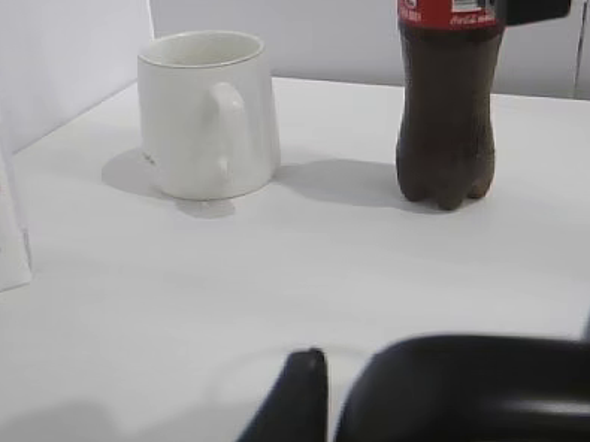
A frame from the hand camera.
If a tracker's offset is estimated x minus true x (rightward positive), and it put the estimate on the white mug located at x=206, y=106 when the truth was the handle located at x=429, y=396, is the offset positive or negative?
Negative

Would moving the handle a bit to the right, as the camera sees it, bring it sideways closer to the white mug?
No

